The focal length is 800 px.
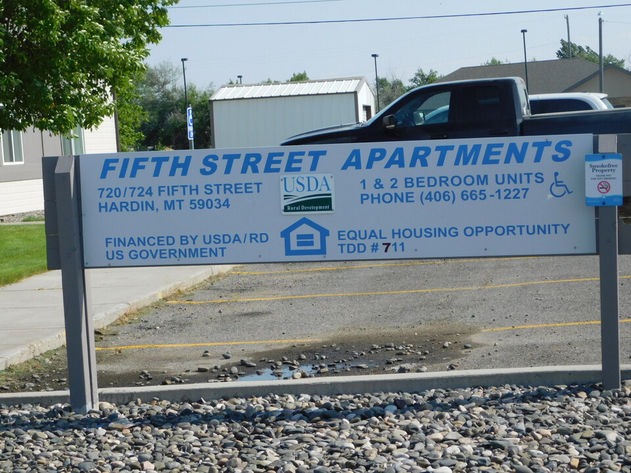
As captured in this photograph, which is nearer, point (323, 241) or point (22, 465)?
point (22, 465)

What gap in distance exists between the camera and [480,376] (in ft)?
18.6

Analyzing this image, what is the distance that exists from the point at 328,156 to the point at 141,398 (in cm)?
217

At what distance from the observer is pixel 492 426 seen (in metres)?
4.73

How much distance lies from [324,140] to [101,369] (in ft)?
23.7

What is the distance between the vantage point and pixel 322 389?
18.6 feet

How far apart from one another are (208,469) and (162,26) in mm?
13985

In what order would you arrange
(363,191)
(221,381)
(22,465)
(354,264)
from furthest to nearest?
(354,264)
(221,381)
(363,191)
(22,465)

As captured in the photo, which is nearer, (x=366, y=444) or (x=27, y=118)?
(x=366, y=444)

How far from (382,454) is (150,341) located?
421cm

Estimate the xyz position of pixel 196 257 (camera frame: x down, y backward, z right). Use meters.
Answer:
(0.14, -5.54, -0.82)

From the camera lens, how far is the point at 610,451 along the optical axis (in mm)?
4320

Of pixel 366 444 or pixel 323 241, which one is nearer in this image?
pixel 366 444

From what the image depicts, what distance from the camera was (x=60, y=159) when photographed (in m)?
5.53

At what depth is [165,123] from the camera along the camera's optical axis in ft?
258

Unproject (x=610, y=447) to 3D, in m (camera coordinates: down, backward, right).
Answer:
(1.15, -4.37, 1.60)

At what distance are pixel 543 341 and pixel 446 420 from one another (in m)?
2.52

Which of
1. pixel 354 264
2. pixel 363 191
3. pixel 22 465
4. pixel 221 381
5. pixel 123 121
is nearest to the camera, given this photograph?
pixel 22 465

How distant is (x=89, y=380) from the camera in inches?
217

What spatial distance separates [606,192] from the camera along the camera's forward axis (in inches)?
207

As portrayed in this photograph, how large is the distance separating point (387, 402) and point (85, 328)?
211cm

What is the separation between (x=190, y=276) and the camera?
1150 cm

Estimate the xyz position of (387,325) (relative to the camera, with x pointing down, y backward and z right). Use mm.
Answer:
(912, -8234, 737)
